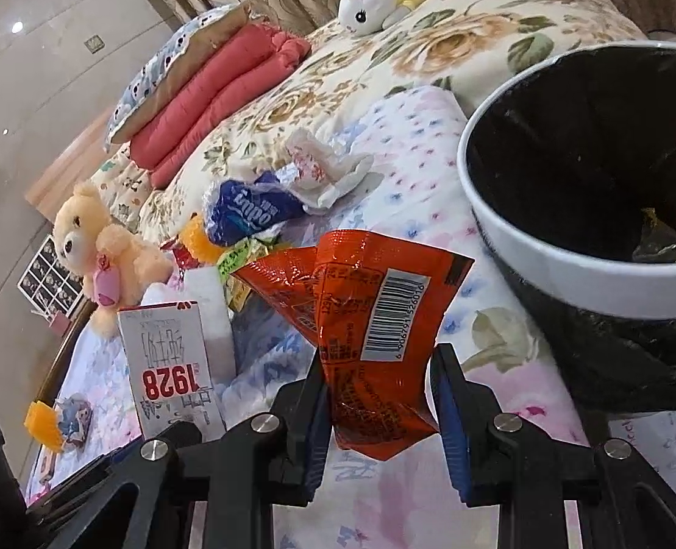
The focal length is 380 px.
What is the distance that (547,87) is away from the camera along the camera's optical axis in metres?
0.204

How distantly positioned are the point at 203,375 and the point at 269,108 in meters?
0.613

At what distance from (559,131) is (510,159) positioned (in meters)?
0.056

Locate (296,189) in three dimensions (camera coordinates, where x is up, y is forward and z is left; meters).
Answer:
(0.070, 0.306, 0.035)

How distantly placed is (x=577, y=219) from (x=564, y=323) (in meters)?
0.139

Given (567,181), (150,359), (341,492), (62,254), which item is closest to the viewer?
(341,492)

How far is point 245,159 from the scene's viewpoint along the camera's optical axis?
2.084 feet

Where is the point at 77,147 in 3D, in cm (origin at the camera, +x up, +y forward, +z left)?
(48.2, 118.1, 106.7)

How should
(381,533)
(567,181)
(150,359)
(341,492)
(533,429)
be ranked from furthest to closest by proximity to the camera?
(567,181) > (150,359) > (341,492) > (381,533) > (533,429)

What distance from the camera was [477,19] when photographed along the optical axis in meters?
0.388

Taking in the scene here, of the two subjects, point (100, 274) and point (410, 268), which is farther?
point (100, 274)

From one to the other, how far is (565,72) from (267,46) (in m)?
0.880

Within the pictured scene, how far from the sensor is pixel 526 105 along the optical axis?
21.1cm

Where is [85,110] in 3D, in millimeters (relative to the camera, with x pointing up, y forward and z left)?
(695, 1274, 1154)

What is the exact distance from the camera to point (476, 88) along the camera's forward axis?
0.370 m

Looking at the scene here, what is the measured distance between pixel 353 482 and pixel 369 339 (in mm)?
90

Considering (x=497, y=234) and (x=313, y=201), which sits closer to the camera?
(x=497, y=234)

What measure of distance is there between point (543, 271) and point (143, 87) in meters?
1.110

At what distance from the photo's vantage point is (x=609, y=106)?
198 millimetres

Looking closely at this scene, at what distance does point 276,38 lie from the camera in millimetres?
932

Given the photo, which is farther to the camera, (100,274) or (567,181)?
(100,274)

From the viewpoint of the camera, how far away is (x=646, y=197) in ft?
0.729

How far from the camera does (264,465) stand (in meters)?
0.072
